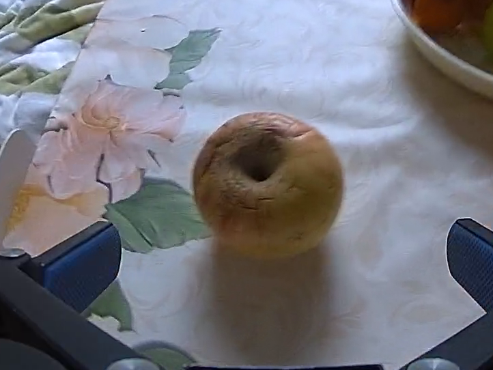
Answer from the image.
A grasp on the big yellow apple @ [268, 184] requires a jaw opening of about 68 mm.
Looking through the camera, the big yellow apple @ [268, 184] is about 217 mm away.
